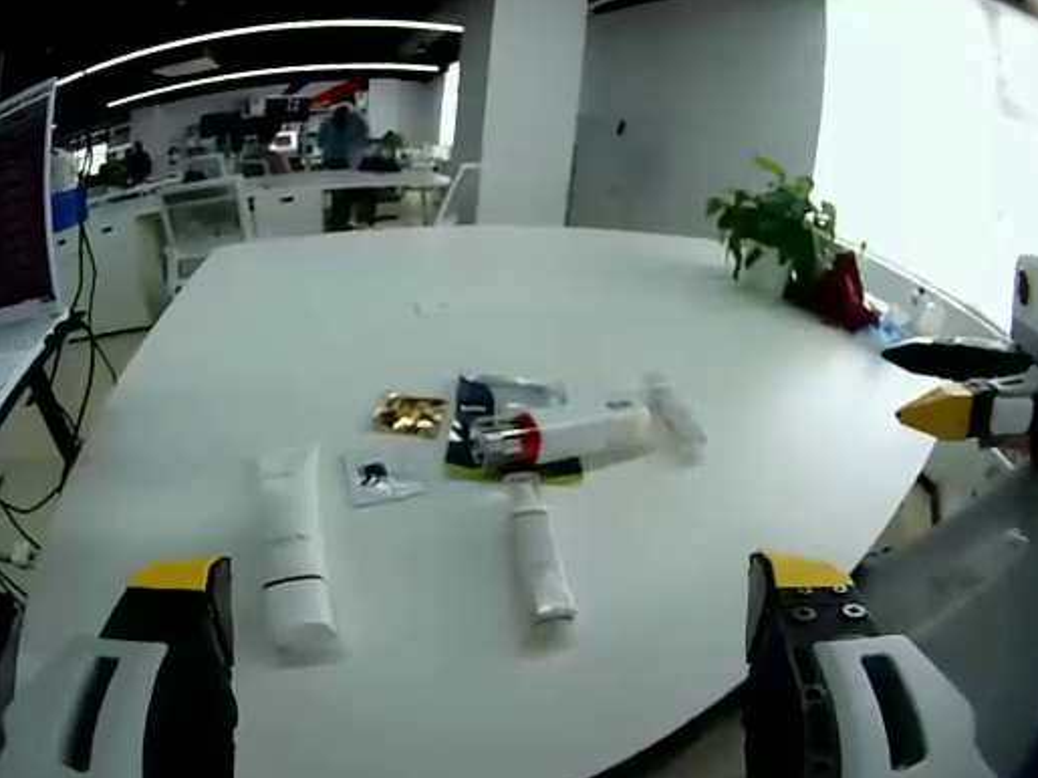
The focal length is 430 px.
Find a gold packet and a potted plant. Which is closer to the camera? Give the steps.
Gold packet: pixel (412, 416), depth ≈ 40.8 cm
Potted plant: pixel (779, 234), depth ≈ 80.2 cm
Depths: 40.8 < 80.2
Answer: gold packet
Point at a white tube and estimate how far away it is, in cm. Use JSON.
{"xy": [301, 613], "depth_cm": 19.4}
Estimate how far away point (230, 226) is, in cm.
155.6
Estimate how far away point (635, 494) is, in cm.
33.5
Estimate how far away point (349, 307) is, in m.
0.628
